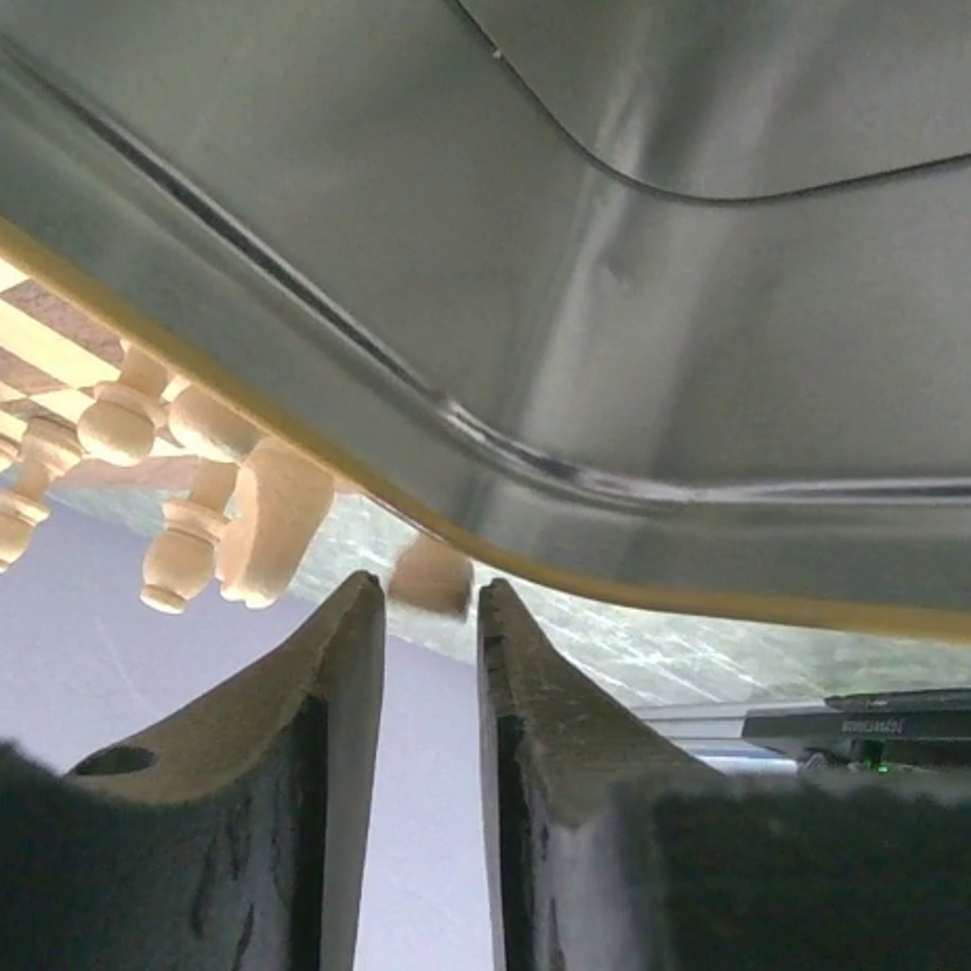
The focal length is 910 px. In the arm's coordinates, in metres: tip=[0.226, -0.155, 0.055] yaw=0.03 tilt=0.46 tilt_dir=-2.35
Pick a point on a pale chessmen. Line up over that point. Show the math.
Pale chessmen: at (49, 444)
Going straight down, the gripper lands at: (489, 438)
Gap right in the picture ≈ -0.124 m
Gap up in the picture ≈ -0.083 m
Picture right, in the arm's axes = (cos(yaw), sin(yaw)) = (cos(0.03), sin(0.03)) = (1.000, 0.030)
Picture up, in the arm's axes = (-sin(yaw), cos(yaw)) = (-0.030, 1.000)
Move = gap right × picture right + gap up × picture up = -0.124 × (1.000, 0.030) + (-0.083) × (-0.030, 1.000) = (-0.122, -0.087) m
Goal = tip + move = (0.226, -0.155) + (-0.122, -0.087) = (0.104, -0.242) m
Length of the move = √((-0.122)² + (-0.087)²) = 0.150 m
Lined up already (within 0.02 m)? 0.150 ≥ 0.02, so no
